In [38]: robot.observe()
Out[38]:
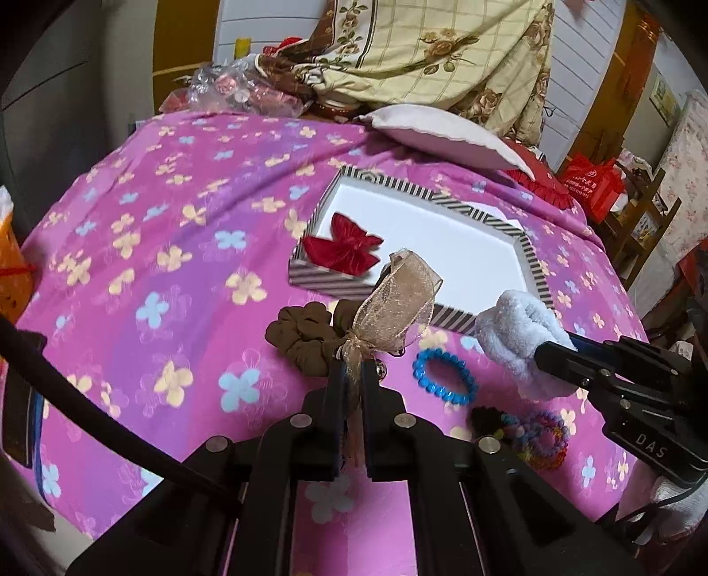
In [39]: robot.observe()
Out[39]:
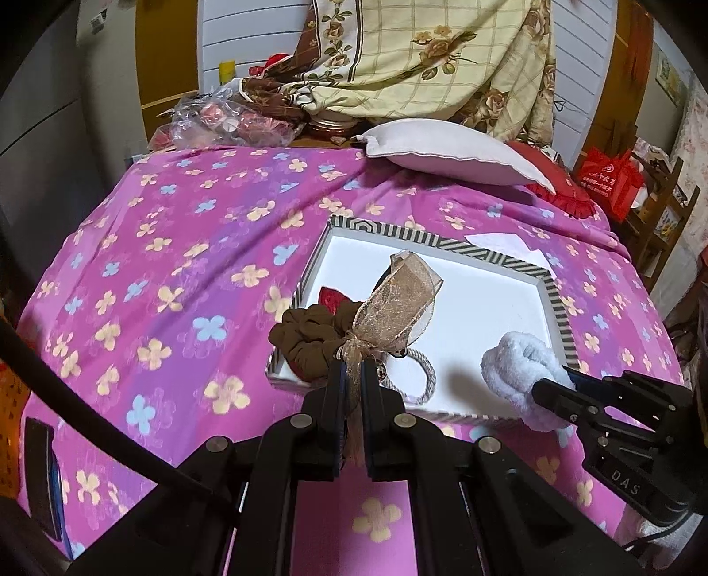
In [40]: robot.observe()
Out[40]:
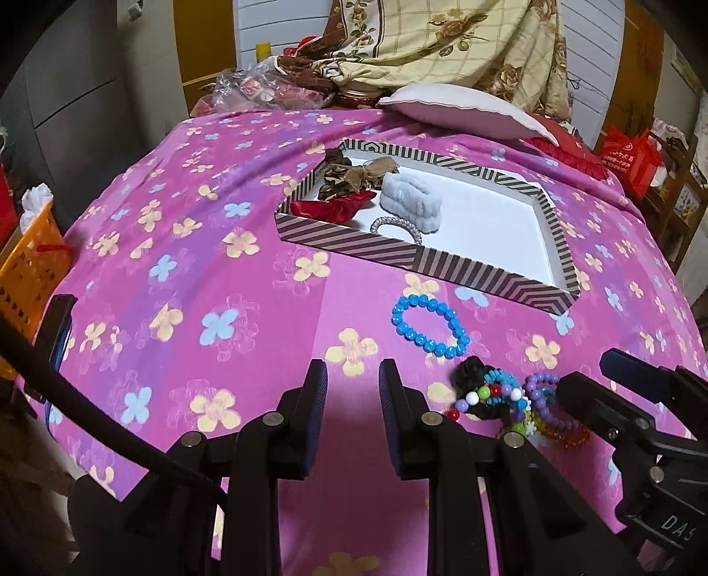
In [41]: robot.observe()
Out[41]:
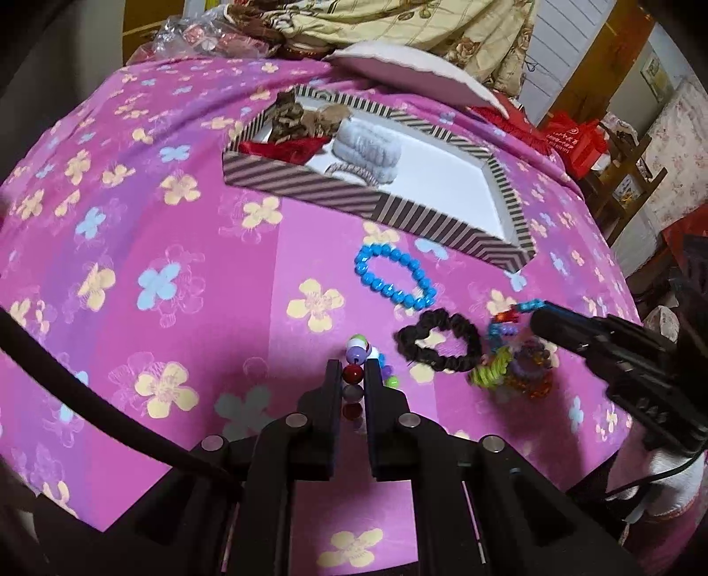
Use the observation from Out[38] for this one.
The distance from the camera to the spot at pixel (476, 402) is 9.3 in.
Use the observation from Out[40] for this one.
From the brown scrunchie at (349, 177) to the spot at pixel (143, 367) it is 11.6 in.
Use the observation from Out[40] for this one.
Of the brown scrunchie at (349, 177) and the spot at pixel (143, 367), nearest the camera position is the spot at pixel (143, 367).
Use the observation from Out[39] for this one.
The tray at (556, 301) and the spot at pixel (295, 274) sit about 13.8 in from each other.
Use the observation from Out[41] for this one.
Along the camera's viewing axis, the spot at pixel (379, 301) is 8.2 in out.
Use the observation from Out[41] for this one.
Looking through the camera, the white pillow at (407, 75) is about 16.3 in away.
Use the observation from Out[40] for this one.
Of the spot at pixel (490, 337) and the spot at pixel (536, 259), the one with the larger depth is the spot at pixel (536, 259).
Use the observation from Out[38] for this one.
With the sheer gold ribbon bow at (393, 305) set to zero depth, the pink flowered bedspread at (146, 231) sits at 5.2 in.
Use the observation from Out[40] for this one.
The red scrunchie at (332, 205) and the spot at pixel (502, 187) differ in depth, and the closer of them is the red scrunchie at (332, 205).
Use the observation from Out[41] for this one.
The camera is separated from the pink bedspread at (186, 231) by 7.5 in.
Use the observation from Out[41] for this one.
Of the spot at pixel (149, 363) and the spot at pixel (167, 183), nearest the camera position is the spot at pixel (149, 363).
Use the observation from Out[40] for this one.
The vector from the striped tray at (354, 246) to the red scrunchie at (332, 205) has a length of 2.4 in.
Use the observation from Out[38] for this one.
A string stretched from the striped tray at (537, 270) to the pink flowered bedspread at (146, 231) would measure 21.7 in.
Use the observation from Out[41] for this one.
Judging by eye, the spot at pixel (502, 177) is 13.0 in from the camera.
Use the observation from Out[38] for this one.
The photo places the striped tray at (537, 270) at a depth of 13.7 in.
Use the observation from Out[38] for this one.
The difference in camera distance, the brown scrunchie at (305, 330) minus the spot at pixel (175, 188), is -6.5 in.
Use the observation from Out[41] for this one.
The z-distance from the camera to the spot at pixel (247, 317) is 6.8 in.
